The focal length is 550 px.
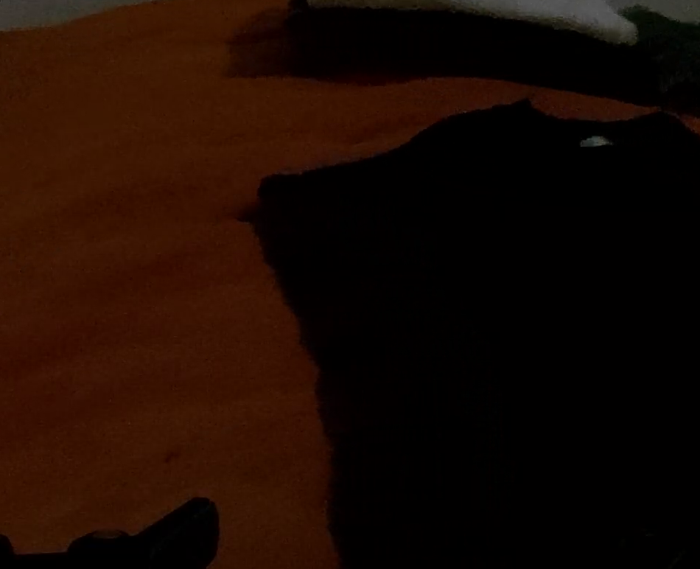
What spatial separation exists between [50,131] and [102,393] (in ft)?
1.16

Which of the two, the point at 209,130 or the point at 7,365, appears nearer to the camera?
the point at 7,365

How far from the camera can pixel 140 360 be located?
0.27m

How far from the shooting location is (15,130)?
48.9cm

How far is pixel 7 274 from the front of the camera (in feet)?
1.05

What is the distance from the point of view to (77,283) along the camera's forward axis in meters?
0.31

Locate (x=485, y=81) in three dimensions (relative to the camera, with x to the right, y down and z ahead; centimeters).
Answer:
(13.1, -20.9, 51.3)

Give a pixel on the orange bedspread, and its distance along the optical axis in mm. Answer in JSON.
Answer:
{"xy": [80, 318], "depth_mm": 288}

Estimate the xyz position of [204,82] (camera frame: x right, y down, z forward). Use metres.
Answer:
(-0.147, -0.209, 0.519)

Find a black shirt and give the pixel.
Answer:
(559, 355)

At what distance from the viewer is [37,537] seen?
19.5 cm

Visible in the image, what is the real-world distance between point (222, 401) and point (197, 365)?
0.089ft

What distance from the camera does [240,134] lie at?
1.424 ft

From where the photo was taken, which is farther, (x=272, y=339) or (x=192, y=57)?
(x=192, y=57)

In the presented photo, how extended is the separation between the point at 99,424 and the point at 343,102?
1.140 feet

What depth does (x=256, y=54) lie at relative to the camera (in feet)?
1.88

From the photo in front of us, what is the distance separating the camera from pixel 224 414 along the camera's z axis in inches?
9.41

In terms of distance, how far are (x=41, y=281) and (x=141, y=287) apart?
7.8cm

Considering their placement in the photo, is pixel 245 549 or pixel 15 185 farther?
pixel 15 185
